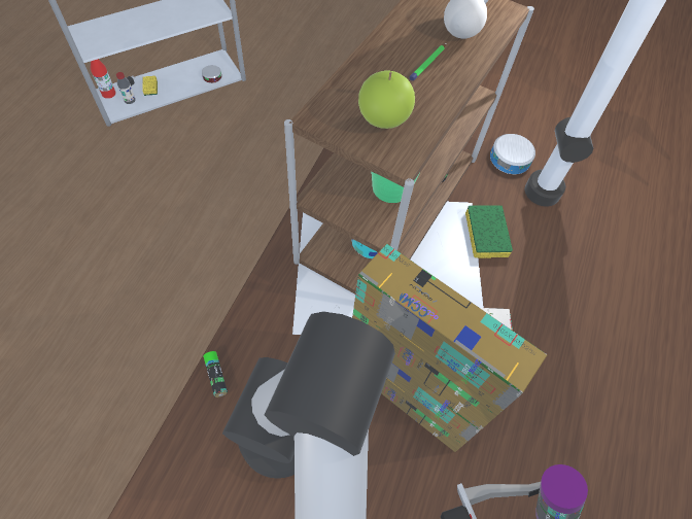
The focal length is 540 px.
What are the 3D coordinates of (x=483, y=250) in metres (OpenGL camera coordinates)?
(0.248, 0.016, -0.979)

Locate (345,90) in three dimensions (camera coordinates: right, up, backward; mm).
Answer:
(-1, 222, -710)

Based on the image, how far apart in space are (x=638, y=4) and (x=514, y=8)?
6.80 inches

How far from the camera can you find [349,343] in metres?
0.481

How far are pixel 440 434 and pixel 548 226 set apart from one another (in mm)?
473

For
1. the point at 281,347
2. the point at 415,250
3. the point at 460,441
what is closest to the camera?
the point at 460,441

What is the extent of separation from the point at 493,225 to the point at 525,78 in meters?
0.451

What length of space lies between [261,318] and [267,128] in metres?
1.562

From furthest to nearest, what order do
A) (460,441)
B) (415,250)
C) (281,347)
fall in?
(415,250)
(281,347)
(460,441)

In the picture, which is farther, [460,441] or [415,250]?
[415,250]

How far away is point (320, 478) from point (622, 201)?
0.884 m

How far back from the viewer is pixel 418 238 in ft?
3.277

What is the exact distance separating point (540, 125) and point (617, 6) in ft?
1.688

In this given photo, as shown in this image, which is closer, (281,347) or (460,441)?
(460,441)

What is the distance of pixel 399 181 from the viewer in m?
0.648

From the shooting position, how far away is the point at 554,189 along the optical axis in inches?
41.16

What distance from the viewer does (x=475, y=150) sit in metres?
1.087

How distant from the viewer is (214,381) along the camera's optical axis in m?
0.840

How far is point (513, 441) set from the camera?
837 millimetres

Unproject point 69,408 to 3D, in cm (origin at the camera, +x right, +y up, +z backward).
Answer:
(-86.3, -46.5, -169.3)

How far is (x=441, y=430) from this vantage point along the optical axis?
0.798 metres

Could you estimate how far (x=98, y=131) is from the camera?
7.431 ft
